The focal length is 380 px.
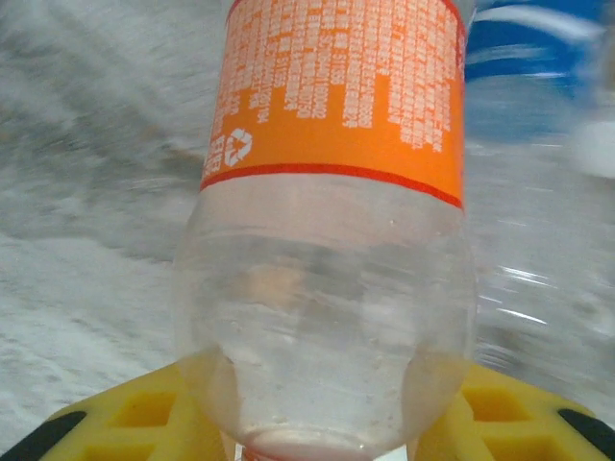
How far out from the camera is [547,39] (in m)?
0.144

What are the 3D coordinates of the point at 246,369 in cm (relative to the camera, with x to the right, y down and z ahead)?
(-1.0, 2.1, 5.7)

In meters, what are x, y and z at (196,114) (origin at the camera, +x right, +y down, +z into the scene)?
(-0.050, -0.051, 0.163)

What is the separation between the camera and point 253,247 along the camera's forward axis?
0.063 meters

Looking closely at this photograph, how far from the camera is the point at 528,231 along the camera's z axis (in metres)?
0.204

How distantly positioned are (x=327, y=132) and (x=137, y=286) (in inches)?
4.63

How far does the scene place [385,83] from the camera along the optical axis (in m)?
0.068

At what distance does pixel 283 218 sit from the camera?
0.206 ft

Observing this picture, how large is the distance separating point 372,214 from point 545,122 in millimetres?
147

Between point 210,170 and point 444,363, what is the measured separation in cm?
5.5

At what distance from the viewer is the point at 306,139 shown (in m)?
0.065

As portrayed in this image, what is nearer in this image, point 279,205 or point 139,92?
point 279,205

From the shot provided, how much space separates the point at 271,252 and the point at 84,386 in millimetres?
124

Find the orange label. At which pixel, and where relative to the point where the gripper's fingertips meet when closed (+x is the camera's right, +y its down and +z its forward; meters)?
[336, 96], offset (0.003, -0.059, -0.027)

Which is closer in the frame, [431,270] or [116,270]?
[431,270]

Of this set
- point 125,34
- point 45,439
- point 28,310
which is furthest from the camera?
point 125,34

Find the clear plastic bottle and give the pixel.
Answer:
(327, 307)

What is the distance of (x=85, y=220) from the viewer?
0.147 metres

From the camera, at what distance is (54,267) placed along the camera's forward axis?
0.466ft
